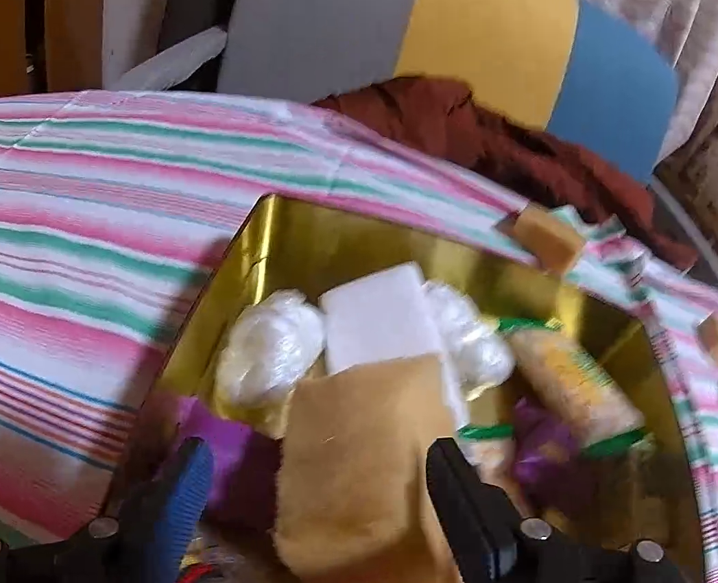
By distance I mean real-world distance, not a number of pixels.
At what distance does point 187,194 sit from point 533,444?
0.926ft

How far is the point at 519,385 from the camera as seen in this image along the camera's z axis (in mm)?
237

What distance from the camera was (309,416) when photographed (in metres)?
0.135

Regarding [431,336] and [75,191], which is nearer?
[431,336]

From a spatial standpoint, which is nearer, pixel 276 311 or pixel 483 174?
pixel 276 311

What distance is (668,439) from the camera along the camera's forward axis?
0.191 meters

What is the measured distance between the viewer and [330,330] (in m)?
0.211

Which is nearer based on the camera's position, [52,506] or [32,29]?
[52,506]

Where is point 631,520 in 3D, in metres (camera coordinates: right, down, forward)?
(0.146, 0.112, 0.162)

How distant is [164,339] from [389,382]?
131 millimetres

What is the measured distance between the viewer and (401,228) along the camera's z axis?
0.241 meters

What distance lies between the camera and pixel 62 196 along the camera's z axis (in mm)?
263

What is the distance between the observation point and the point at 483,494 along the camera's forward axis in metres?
0.083

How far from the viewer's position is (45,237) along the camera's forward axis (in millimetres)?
230

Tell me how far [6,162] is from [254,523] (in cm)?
38.8

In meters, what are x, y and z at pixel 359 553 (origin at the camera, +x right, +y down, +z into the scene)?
(0.002, 0.070, 0.099)

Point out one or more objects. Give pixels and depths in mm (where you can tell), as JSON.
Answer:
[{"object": "tan sponge", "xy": [362, 470], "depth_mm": 114}, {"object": "gold tin", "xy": [259, 243]}]

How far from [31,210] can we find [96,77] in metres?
1.138
